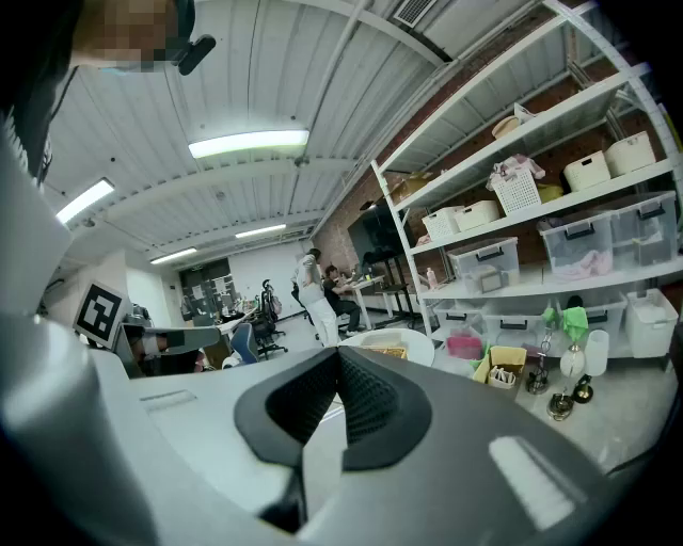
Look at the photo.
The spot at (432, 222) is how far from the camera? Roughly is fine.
approximately 118 centimetres
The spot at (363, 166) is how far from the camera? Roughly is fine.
approximately 230 centimetres
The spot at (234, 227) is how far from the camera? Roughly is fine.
approximately 341 centimetres
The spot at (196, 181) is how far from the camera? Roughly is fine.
approximately 158 centimetres
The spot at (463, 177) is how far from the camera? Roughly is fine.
approximately 95 centimetres
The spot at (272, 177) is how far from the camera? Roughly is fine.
approximately 238 centimetres
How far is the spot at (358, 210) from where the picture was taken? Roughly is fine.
approximately 290 centimetres
